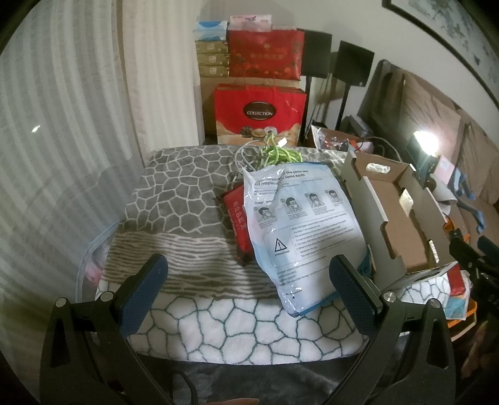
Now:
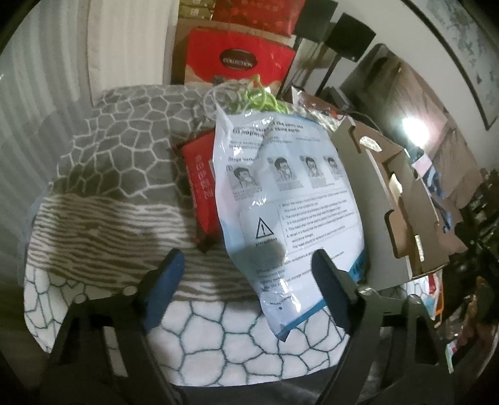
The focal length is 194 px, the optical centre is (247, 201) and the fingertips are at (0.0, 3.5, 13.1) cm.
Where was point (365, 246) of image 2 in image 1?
[368, 253]
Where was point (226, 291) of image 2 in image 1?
[259, 291]
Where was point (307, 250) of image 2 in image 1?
[313, 257]
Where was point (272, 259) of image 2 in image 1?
[286, 264]
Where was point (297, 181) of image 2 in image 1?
[303, 211]
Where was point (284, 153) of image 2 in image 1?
[293, 193]
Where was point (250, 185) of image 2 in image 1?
[270, 218]
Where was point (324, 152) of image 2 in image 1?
[326, 187]
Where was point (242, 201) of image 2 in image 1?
[265, 229]
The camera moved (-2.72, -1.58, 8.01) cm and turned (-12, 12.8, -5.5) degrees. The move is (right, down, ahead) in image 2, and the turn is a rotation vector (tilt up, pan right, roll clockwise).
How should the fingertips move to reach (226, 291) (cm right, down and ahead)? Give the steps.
Match in image 1: (259, 291)
Lens distortion: small
Corrected for the turn = (259, 291) rotated by (12, -12.8, 5.5) degrees = (210, 245)
Disparity in y = 245 - 291 = -46 px
Pixels from centre = 245 - 201 = 44 px
Depth = (focal length * move down - pixels from centre * move ahead) / disparity = (194 * (-1.58) - 44 * 8.01) / (-46) = (-306.52 - 352.44) / (-46) = -658.96 / (-46) = 14.3 cm
Right of the camera: about -1.7 cm
Down from the camera: about 7.2 cm
From the fingertips = (right, down, depth) - fingertips = (-1.7, 7.2, 14.3) - (0.0, 3.5, 13.1) = (-1.7, 3.7, 1.2) cm
Between the fingers? no
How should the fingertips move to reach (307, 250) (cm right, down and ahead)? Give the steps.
Match in image 1: (313, 257)
Lens distortion: small
Corrected for the turn = (313, 257) rotated by (12, -12.8, 5.5) degrees = (262, 217)
Disparity in x = 262 - 307 = -45 px
Pixels from centre = 262 - 247 = 15 px
Depth = (focal length * move right - pixels from centre * move ahead) / disparity = (194 * (-2.72) - 15 * 8.01) / (-45) = (-527.68 - 120.15) / (-45) = -647.83 / (-45) = 14.4 cm
Right of the camera: about 4.7 cm
Down from the camera: about 3.8 cm
From the fingertips = (right, down, depth) - fingertips = (4.7, 3.8, 14.4) - (0.0, 3.5, 13.1) = (4.7, 0.3, 1.3) cm
Between the fingers? maybe
